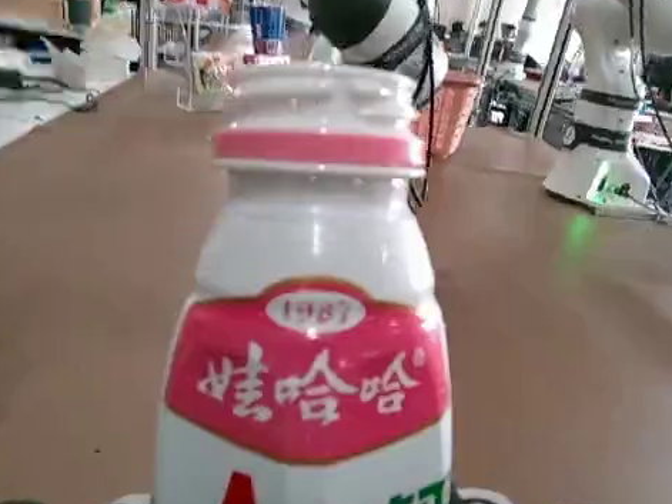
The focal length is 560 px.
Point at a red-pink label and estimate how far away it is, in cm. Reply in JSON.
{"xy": [310, 373], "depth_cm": 8.5}
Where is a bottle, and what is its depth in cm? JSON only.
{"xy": [300, 490], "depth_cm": 8.5}
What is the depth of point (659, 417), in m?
0.47
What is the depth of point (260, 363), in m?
0.09
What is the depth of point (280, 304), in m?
0.09
